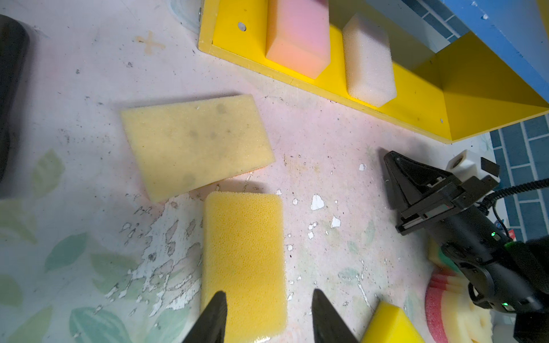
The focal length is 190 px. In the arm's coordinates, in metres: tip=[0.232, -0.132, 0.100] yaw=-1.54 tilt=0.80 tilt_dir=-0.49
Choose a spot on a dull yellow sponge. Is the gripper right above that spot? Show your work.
Dull yellow sponge: pixel (243, 243)
Going straight down, the gripper lands at: (226, 273)
Gap right in the image ≈ 0.014 m
Gap up in the image ≈ 0.021 m
Image right, in the arm's axes = (cos(yaw), sin(yaw)) = (cos(-1.54), sin(-1.54)) = (0.031, -1.000)
Image up, in the arm's axes = (-sin(yaw), cos(yaw)) = (1.000, 0.031)
Move = gap right × image right + gap up × image up = 0.014 × (0.031, -1.000) + 0.021 × (1.000, 0.031) = (0.021, -0.013) m
New position = tip + move = (0.232, -0.132) + (0.021, -0.013) = (0.253, -0.145) m
Length of the move = √(0.021² + (-0.013)²) = 0.025 m
Lined up (within 0.02 m)? 0.025 ≥ 0.02, so no
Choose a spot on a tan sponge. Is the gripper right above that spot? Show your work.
Tan sponge: pixel (196, 145)
Going straight down, the gripper lands at: (226, 273)
Gap right in the image ≈ -0.028 m
Gap up in the image ≈ 0.097 m
Image right, in the arm's axes = (cos(yaw), sin(yaw)) = (cos(-1.54), sin(-1.54)) = (0.031, -1.000)
Image up, in the arm's axes = (-sin(yaw), cos(yaw)) = (1.000, 0.031)
Move = gap right × image right + gap up × image up = -0.028 × (0.031, -1.000) + 0.097 × (1.000, 0.031) = (0.096, 0.031) m
New position = tip + move = (0.232, -0.132) + (0.096, 0.031) = (0.328, -0.101) m
Length of the move = √(0.096² + 0.031²) = 0.101 m
Lined up (within 0.02 m)? 0.101 ≥ 0.02, so no
